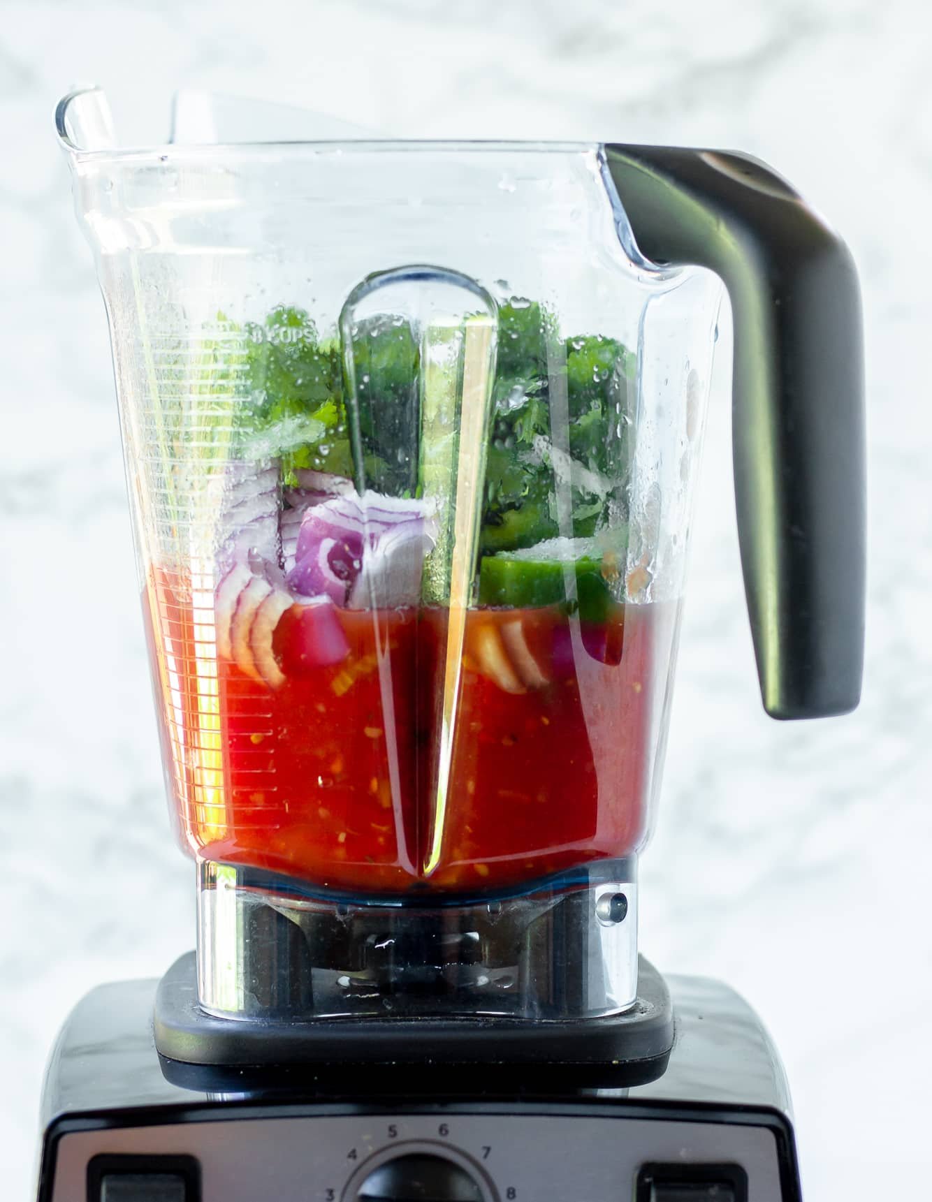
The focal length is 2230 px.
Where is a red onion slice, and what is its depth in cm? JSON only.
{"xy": [246, 624], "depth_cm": 61.4}
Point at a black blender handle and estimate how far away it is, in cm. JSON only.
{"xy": [778, 404], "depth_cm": 57.2}
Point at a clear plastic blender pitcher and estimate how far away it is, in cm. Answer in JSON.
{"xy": [448, 531], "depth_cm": 60.9}
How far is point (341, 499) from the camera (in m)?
0.604
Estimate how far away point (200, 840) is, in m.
0.636
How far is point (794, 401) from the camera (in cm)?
57.1
